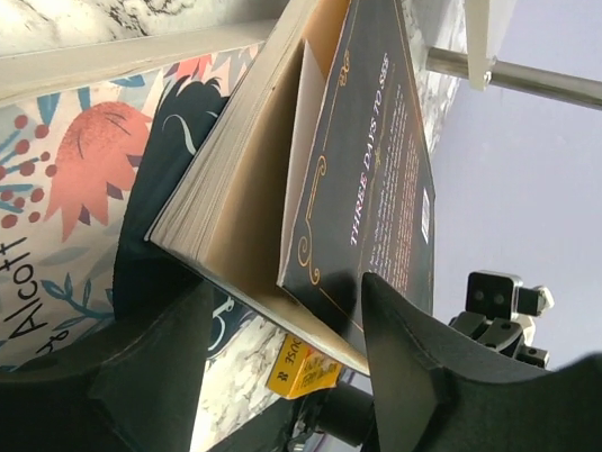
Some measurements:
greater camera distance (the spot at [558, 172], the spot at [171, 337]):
spot at [558, 172]
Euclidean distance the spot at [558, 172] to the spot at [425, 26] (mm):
461
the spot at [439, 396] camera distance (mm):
61
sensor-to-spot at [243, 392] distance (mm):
299
